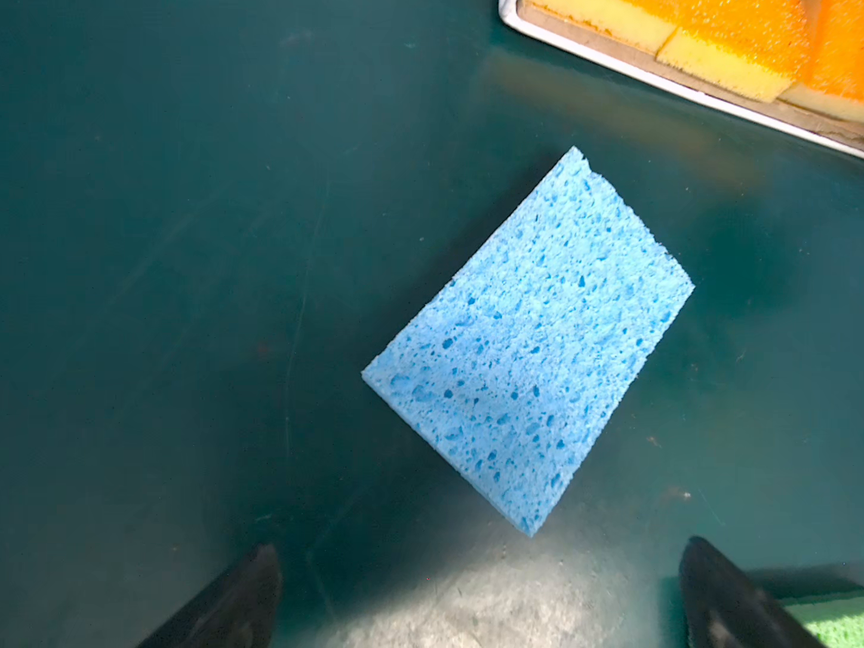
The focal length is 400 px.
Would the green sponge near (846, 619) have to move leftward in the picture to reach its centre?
Yes.
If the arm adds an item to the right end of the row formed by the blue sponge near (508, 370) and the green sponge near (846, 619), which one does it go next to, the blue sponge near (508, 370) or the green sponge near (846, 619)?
The green sponge.
